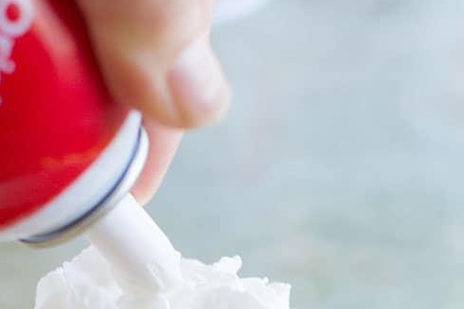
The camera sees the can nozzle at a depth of 33 centimetres.
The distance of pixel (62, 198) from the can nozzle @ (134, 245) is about 4 centimetres.
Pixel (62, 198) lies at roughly 29 centimetres from the camera.
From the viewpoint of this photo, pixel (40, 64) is 28 centimetres away.
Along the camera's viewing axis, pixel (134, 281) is 34 centimetres out.
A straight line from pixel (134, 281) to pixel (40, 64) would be 7 centimetres long.
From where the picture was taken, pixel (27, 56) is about 28 centimetres away.
